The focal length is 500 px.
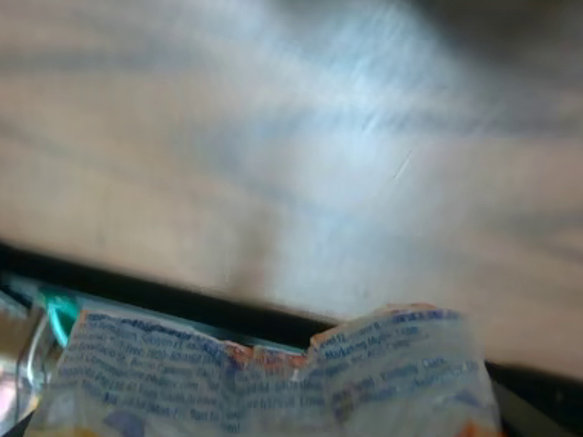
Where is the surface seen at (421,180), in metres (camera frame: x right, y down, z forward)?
(0.036, -0.011, 0.140)

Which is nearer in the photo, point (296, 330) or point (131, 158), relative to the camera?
point (131, 158)

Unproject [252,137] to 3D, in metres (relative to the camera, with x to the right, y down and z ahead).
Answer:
(-0.011, -0.023, 0.139)

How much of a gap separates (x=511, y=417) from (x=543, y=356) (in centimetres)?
20.3

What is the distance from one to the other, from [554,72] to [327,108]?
0.05 m

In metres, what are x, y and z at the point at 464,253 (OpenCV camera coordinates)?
(0.058, 0.012, 0.173)

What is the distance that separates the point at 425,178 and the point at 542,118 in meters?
0.04

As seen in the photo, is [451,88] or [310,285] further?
[310,285]

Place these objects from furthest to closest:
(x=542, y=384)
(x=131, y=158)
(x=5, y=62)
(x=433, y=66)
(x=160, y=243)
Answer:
1. (x=542, y=384)
2. (x=160, y=243)
3. (x=131, y=158)
4. (x=5, y=62)
5. (x=433, y=66)

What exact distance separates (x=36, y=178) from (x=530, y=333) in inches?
8.71

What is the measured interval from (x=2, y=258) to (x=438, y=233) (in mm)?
265

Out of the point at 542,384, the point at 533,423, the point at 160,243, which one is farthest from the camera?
the point at 542,384

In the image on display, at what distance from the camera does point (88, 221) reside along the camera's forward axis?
22.6 centimetres

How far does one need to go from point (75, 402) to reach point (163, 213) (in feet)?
0.45

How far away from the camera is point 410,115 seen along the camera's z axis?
11.8 centimetres

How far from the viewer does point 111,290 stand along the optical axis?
300 mm

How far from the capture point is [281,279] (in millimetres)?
237

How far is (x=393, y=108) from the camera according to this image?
0.12 metres

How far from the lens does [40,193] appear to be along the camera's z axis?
20.9cm

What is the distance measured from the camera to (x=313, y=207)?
0.548 ft

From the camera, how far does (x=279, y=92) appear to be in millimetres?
120

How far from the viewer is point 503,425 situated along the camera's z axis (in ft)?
0.23

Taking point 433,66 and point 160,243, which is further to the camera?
point 160,243
